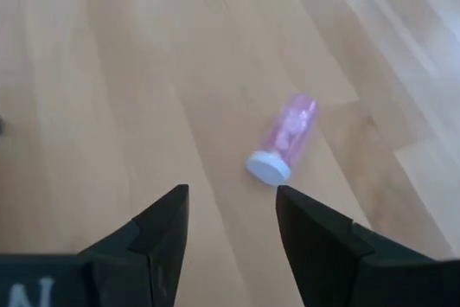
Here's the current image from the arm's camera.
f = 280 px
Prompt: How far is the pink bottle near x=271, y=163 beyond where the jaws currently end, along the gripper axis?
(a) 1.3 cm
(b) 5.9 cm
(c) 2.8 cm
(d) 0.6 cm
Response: b

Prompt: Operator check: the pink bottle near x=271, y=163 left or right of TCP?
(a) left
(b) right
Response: b

